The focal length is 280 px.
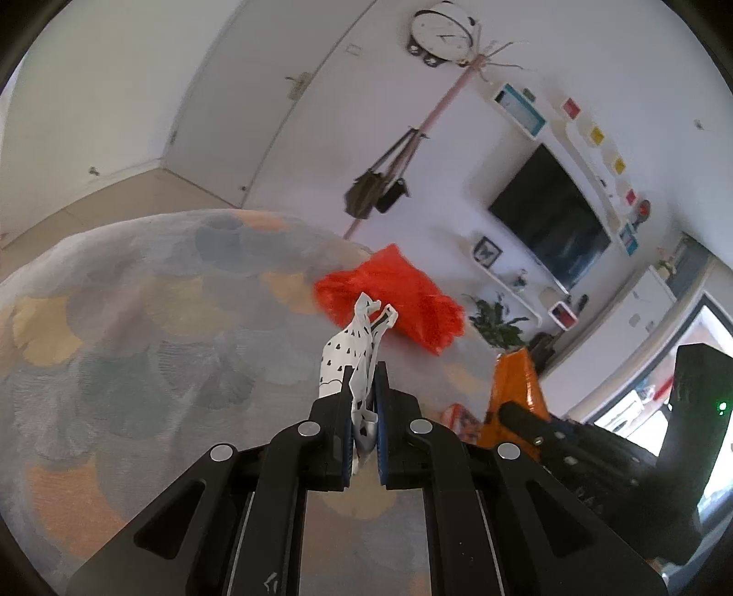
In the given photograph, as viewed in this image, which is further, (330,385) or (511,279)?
(511,279)

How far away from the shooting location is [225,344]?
0.153 meters

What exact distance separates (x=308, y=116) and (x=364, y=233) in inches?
32.69

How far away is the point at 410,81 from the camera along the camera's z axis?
3.978 feet

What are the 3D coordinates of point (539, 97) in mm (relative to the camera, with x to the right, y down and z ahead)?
(1064, -1264, 1134)

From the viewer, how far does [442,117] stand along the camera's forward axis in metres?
1.316

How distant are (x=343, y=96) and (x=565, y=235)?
172.3 cm

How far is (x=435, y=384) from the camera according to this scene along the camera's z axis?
0.864ft

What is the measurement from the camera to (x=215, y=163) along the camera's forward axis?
1.519 m

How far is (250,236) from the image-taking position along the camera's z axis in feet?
0.777

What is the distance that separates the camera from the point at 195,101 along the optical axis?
1.251m

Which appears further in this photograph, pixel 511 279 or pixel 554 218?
pixel 511 279

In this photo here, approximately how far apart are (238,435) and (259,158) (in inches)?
70.84

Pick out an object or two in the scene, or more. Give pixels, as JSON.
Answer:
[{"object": "orange wrapper", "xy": [516, 385]}]

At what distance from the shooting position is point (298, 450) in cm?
6.5

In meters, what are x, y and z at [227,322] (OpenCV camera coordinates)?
(-0.089, 0.012, 0.165)

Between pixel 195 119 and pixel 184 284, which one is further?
pixel 195 119

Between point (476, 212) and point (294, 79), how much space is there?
1401 millimetres
